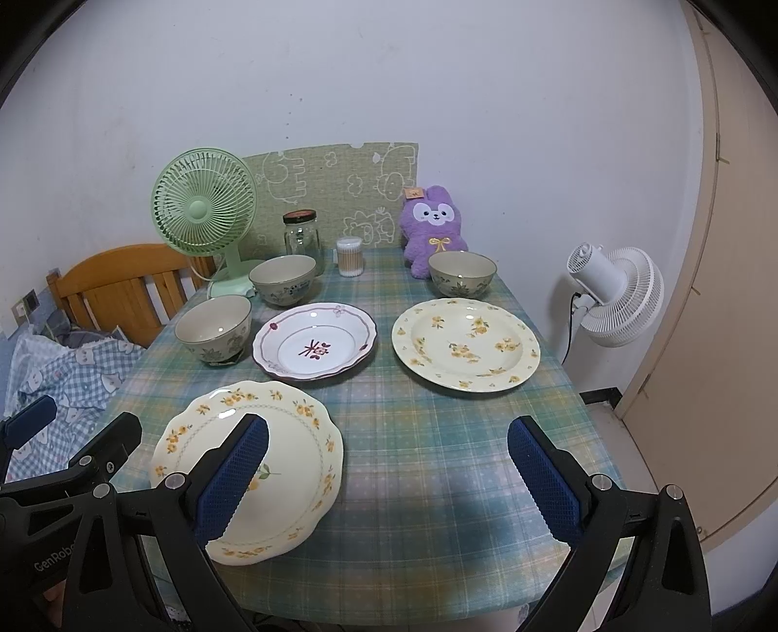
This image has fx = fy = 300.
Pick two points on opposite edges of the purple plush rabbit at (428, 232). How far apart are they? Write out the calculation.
Physical size ≈ 12.9 cm
Endpoints: (403, 238), (461, 225)
Size in the image = √((461 - 403)² + (238 - 225)²) = 59 px
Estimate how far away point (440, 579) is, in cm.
18.3
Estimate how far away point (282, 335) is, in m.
0.44
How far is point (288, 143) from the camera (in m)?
0.57
